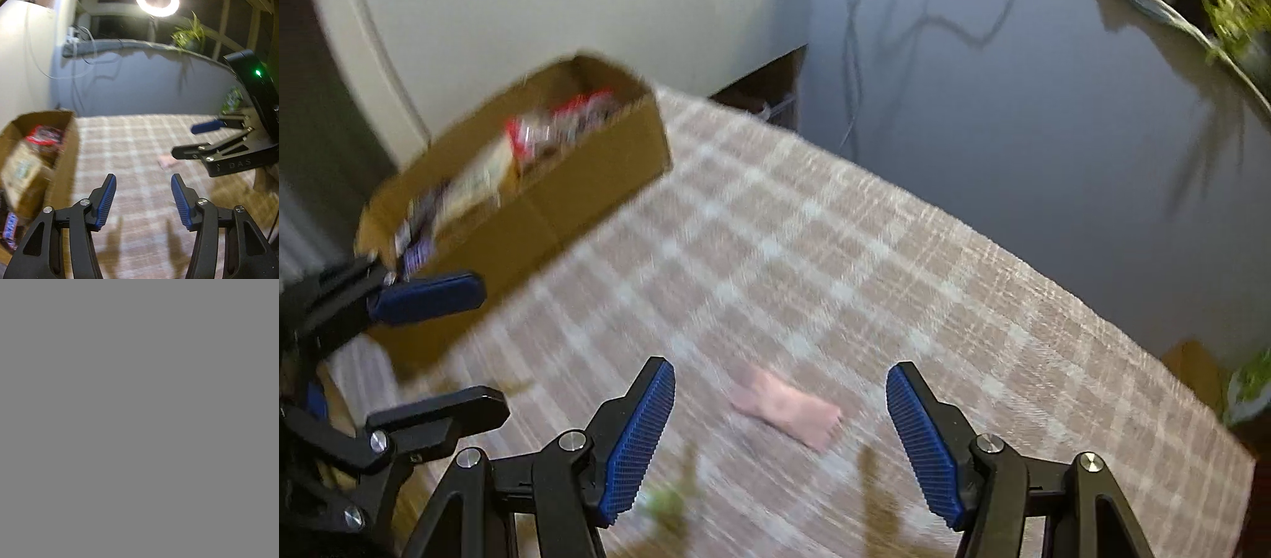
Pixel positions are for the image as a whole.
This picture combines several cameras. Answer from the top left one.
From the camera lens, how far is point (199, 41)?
0.49m

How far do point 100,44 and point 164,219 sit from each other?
629mm

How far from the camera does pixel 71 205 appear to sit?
13.9 centimetres

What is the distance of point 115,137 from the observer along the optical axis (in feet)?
0.82

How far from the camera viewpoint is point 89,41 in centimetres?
42.3

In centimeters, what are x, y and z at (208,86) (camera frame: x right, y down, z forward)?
(41.8, -33.1, 68.3)

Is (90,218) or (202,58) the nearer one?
(90,218)

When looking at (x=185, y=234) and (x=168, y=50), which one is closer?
(x=185, y=234)

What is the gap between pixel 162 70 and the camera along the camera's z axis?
1.934 ft

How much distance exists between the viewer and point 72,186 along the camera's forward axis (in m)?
0.16

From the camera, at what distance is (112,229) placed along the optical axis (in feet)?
0.42

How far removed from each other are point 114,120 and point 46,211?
0.25 m

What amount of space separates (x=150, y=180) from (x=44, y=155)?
0.16 meters

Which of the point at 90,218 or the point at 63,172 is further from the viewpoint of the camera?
the point at 63,172

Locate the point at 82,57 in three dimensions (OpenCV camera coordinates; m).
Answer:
(-0.257, -0.365, 0.463)

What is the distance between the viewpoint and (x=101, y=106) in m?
0.66

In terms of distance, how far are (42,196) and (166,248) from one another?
0.16m
